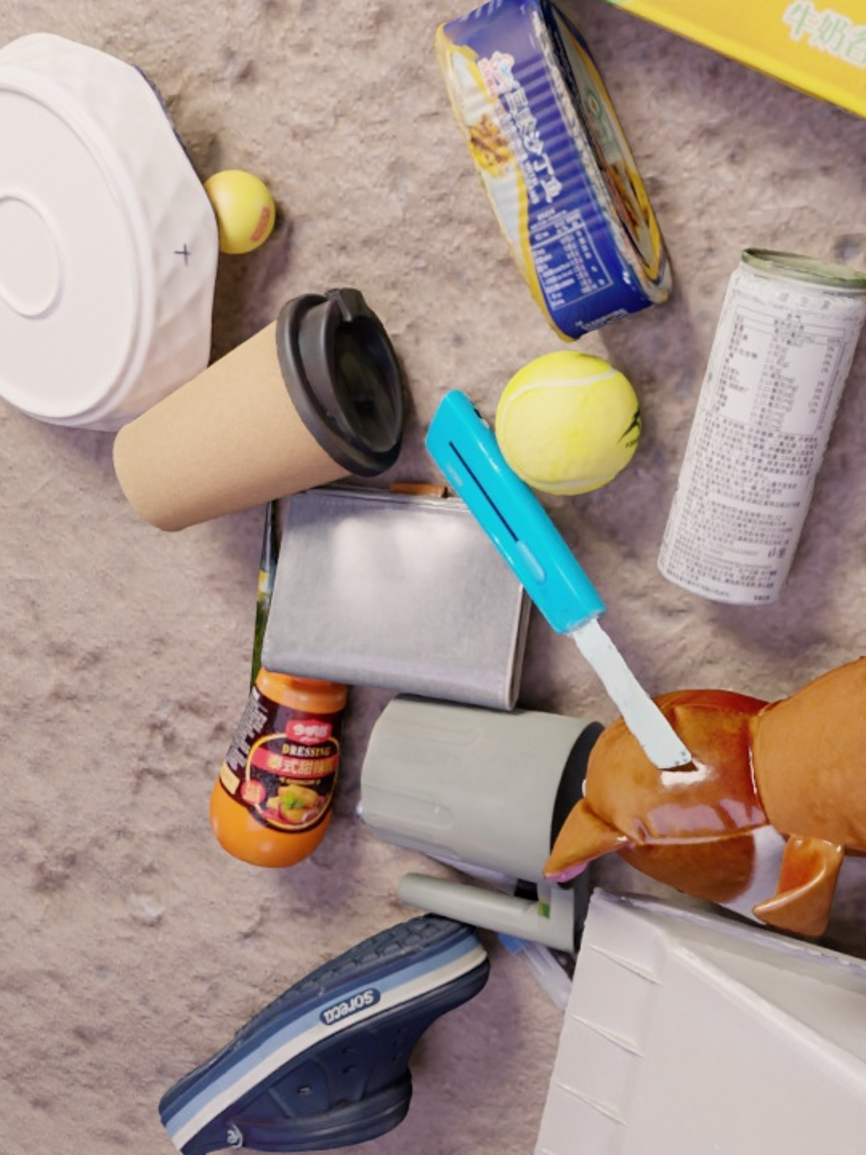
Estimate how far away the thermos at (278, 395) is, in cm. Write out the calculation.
Opposite edges: (113, 448), (403, 371)
True size parallel to the image plane ≈ 14.7 cm
Size in the image = sqrt((403 - 113)^2 + (448 - 371)^2) = 300 px
Focal length ≈ 1470 px
Distance from the camera = focal length * true size / size in the image = 1470 * 14.7 / 300 = 72.0 cm
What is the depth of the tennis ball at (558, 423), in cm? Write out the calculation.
Opposite edges: (492, 423), (641, 423)
True size parallel to the image plane ≈ 6.8 cm
Size in the image = 641 - 492 = 149 px
Distance from the camera = focal length * true size / size in the image = 1470 * 6.8 / 149 = 67.1 cm
